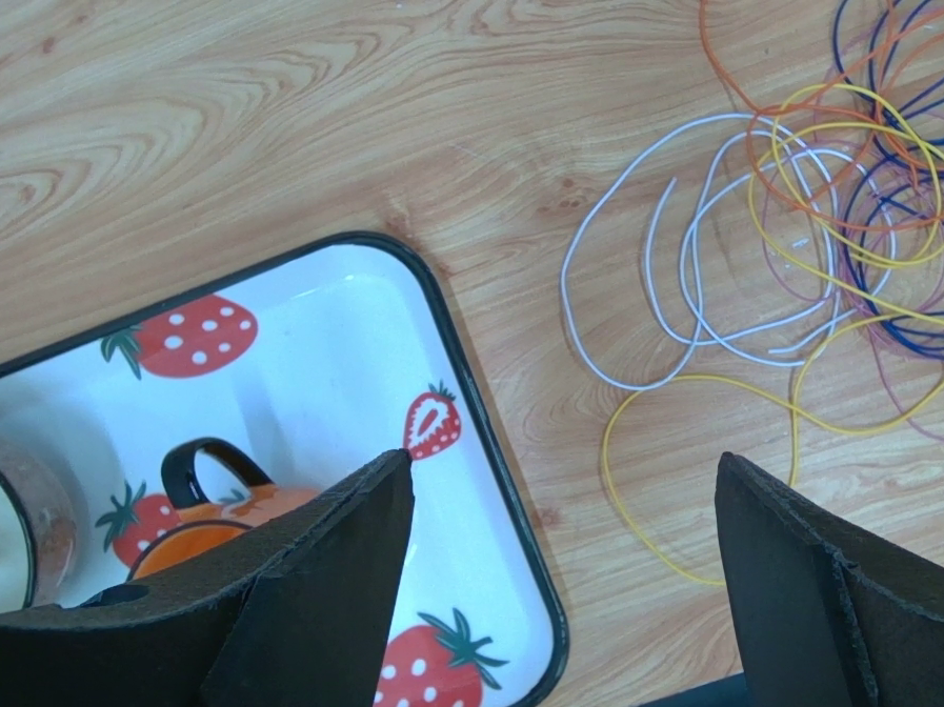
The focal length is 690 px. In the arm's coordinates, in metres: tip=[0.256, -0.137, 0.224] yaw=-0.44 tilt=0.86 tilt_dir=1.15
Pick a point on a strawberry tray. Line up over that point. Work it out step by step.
Strawberry tray: pixel (342, 364)
Spot straight below the gripper: (575, 414)
Gap right in the image ≈ -0.124 m
Gap up in the image ≈ 0.026 m
Image right, in the arm's axes = (cos(yaw), sin(yaw)) = (cos(-0.44), sin(-0.44)) = (0.905, -0.426)
Image up, in the arm's axes = (-sin(yaw), cos(yaw)) = (0.426, 0.905)
Move = gap right × image right + gap up × image up = -0.124 × (0.905, -0.426) + 0.026 × (0.426, 0.905) = (-0.101, 0.076) m
New position = tip + move = (0.256, -0.137) + (-0.101, 0.076) = (0.155, -0.061) m
Distance to move = √((-0.101)² + 0.076²) = 0.126 m
Lined up already (within 0.02 m)? 0.126 ≥ 0.02, so no
